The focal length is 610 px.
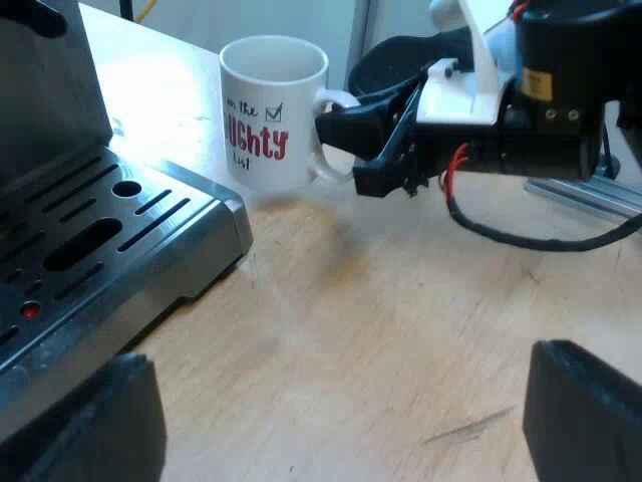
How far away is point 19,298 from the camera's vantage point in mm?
334

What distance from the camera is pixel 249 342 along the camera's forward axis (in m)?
0.401

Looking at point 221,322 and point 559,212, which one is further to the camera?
point 559,212

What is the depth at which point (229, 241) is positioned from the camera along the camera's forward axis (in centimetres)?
42.3

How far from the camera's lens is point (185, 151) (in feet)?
1.828

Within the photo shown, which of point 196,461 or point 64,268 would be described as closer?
point 196,461

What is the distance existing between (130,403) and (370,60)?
1.020 meters

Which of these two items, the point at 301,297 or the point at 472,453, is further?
the point at 301,297

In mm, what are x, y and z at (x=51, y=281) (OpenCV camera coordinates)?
(-156, 14, 346)

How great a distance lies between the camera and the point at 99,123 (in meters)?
0.448

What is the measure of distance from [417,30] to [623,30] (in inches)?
35.85

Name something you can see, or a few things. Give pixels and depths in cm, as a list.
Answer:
- white mug [272, 111]: 43.4 cm

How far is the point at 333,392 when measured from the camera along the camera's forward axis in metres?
0.381

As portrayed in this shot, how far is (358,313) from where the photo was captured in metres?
0.433

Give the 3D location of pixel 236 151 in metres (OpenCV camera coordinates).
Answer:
(-0.072, -0.081, 0.472)

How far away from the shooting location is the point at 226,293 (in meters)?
0.431

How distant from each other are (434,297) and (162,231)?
0.665 feet

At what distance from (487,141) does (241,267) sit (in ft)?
0.651
